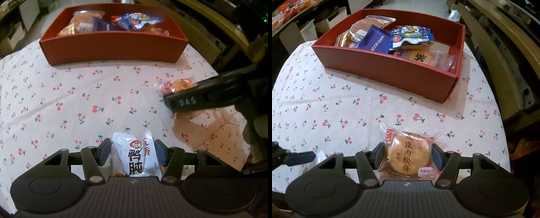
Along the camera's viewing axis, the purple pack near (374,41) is 208 mm out.
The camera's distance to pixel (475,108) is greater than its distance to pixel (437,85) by 37 mm.
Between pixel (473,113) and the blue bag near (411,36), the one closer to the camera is the blue bag near (411,36).
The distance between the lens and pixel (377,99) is 201 mm.
